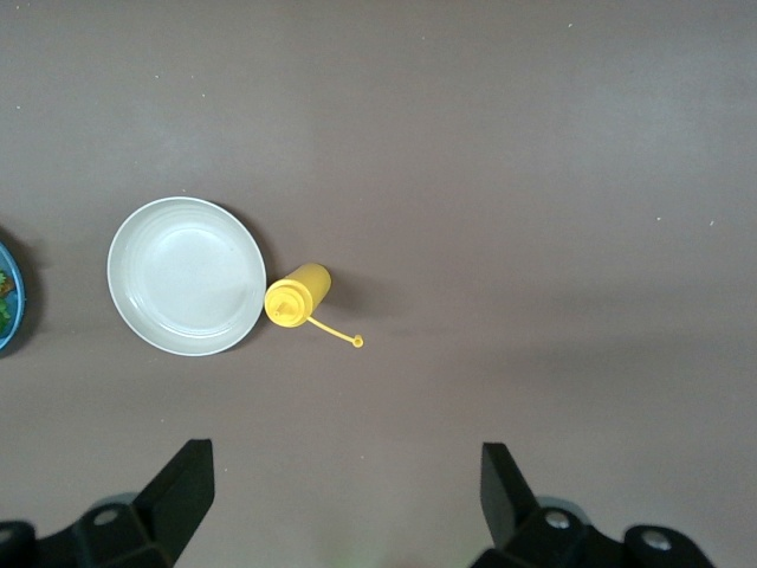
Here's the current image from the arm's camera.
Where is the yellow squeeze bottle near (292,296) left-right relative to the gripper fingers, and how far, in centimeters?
left by 7.0 cm
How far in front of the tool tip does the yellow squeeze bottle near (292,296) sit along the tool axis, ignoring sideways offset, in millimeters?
271 mm
